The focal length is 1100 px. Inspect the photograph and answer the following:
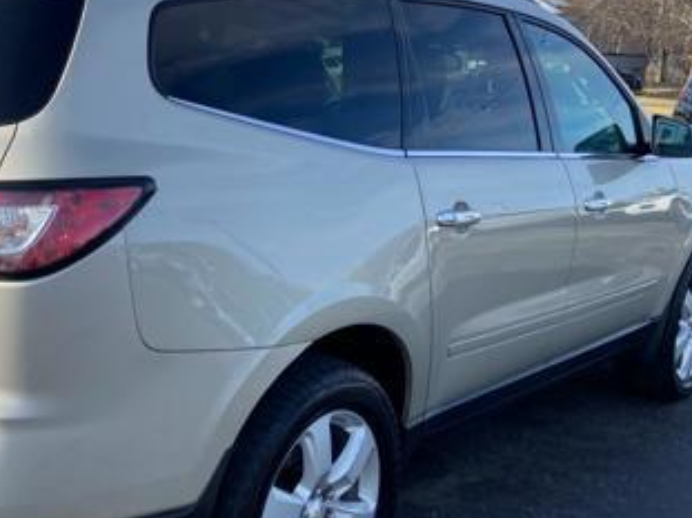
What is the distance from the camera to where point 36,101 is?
7.04 feet

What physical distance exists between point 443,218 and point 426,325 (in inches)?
12.0

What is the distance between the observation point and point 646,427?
499cm

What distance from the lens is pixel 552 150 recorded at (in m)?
3.99

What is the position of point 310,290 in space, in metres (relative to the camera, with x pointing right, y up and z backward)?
(-0.08, -0.07, -2.60)

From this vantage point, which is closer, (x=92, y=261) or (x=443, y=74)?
(x=92, y=261)

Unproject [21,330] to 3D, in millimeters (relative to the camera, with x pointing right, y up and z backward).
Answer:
(-610, -133, -2023)

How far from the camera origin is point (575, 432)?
15.9ft

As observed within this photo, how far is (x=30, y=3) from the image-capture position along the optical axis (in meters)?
2.29

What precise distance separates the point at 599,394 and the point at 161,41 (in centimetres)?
360

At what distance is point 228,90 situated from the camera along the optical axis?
8.47 feet

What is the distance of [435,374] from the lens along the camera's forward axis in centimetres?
332

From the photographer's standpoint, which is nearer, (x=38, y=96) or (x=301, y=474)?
(x=38, y=96)

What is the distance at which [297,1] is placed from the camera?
2.94m

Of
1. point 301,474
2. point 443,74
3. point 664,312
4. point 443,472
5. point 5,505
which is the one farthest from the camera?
point 664,312

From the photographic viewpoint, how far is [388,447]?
10.1 feet

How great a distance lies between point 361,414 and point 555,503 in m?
1.43

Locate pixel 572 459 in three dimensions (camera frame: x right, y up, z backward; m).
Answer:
(0.90, -0.81, -4.54)

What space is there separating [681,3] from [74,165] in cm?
4274

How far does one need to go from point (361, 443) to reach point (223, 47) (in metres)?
1.11

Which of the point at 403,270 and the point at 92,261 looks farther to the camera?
the point at 403,270

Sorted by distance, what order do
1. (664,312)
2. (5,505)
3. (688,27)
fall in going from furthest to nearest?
(688,27) → (664,312) → (5,505)

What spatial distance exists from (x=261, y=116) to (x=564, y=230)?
161cm
